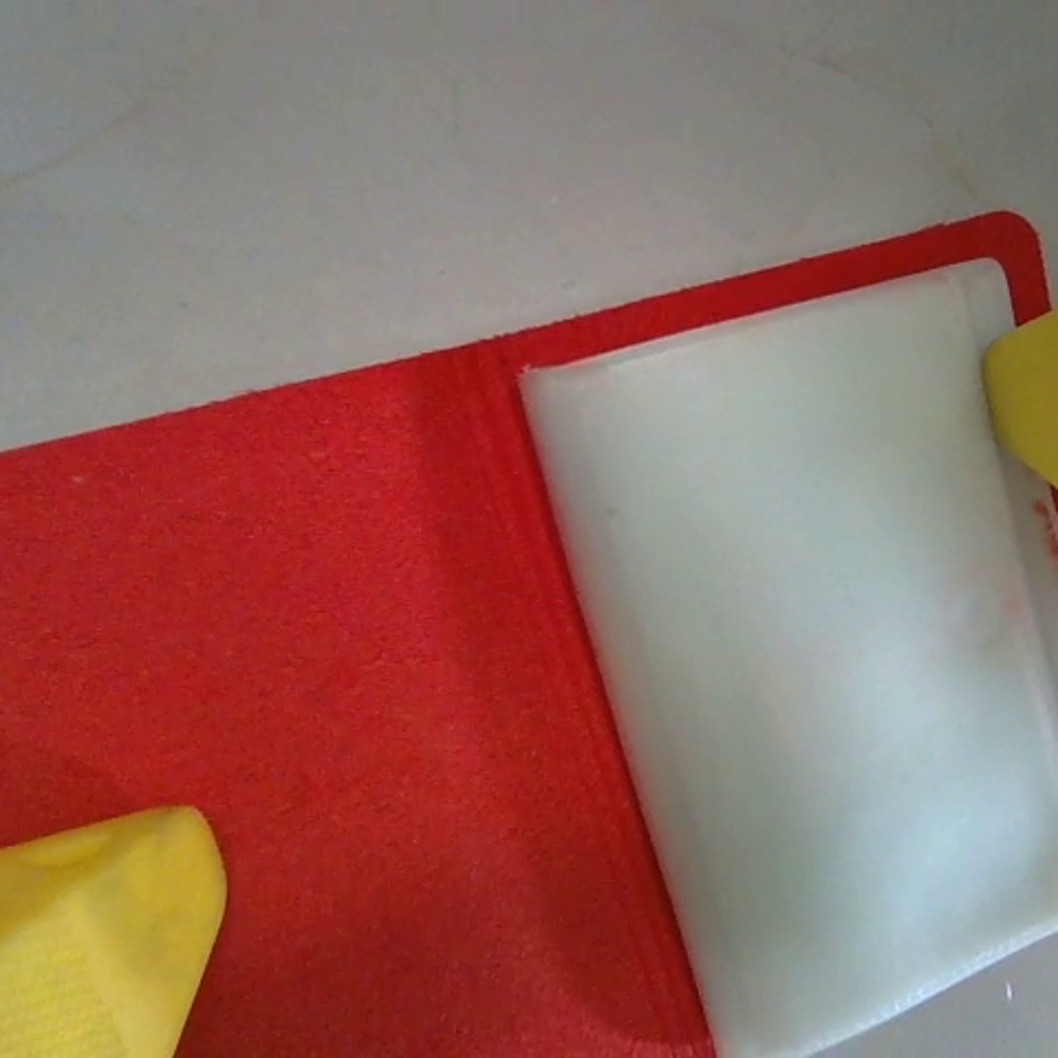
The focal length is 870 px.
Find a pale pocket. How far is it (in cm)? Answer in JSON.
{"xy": [832, 662], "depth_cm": 12.6}
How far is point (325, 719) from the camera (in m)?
0.104
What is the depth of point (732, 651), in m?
0.121
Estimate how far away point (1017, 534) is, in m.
0.134
